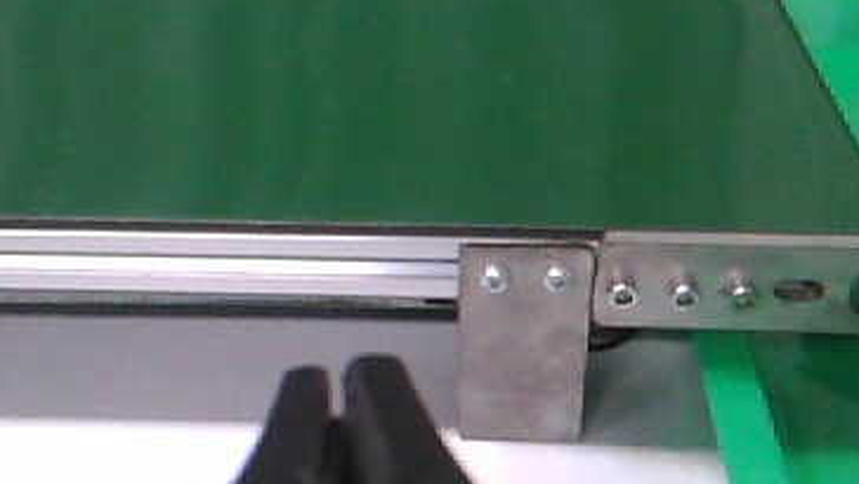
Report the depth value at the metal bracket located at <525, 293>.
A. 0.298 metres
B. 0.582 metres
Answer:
A
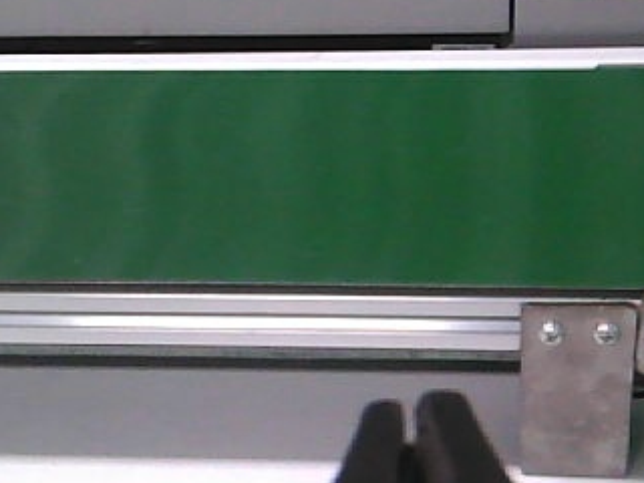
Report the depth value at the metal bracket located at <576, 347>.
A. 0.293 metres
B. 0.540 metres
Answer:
A
